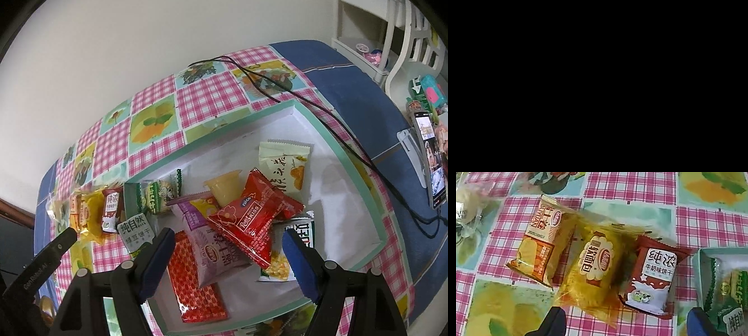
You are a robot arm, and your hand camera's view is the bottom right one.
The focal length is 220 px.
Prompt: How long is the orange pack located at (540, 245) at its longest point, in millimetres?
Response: 81

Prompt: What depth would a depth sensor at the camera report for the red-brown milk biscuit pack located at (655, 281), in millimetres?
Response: 213

